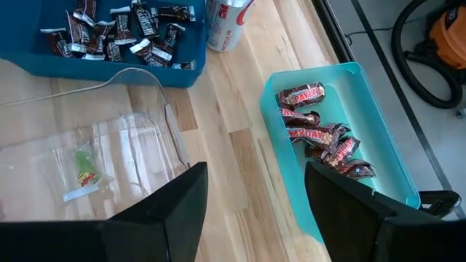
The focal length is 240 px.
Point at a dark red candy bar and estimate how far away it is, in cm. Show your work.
Pixel: (303, 95)
Opposite edges: (299, 87), (304, 106)
Apparent size = √((304 - 299)² + (106 - 87)²) = 20 px
Real size ≈ 3.4 cm
Depth = focal length · real size / apparent size = 240 · 3.4 / 20 = 40.8 cm
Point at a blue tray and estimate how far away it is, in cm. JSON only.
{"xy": [348, 106], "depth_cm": 44.1}
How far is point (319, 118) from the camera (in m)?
0.40
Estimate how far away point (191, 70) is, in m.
0.33
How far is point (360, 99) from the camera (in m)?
0.42
